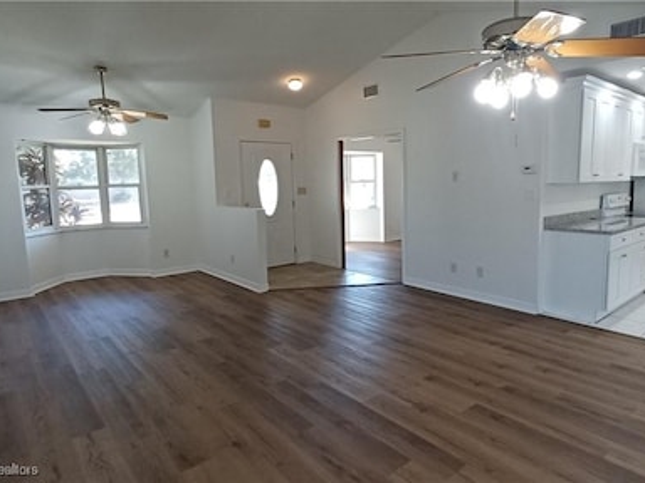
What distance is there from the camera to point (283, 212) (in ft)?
23.6

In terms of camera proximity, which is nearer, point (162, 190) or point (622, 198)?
point (622, 198)

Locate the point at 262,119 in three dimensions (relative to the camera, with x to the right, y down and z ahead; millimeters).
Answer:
(-808, -1709, 6714)

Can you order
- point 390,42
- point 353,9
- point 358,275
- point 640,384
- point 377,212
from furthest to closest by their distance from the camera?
1. point 377,212
2. point 358,275
3. point 390,42
4. point 353,9
5. point 640,384

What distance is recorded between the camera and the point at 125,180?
687 cm

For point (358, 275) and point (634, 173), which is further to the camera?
point (358, 275)

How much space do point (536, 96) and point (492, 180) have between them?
0.87 m

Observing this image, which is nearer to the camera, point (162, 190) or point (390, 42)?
point (390, 42)

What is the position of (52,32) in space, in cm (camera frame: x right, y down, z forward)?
(-217, -171, 409)

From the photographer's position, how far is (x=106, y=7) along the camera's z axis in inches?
149

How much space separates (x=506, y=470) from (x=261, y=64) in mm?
4693

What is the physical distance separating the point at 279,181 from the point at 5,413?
4.66m

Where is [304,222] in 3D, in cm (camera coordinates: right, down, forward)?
(-25, -30, 738)

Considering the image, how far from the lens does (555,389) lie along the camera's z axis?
278cm

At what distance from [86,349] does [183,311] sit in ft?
3.67

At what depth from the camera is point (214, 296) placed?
18.2 ft

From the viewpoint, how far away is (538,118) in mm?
4094

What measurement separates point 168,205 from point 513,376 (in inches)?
210

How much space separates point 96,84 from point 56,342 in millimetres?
2898

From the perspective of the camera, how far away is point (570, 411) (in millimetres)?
2514

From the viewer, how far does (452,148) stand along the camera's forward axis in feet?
16.0

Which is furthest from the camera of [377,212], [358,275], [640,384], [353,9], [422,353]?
[377,212]

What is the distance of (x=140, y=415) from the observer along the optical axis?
2826 millimetres
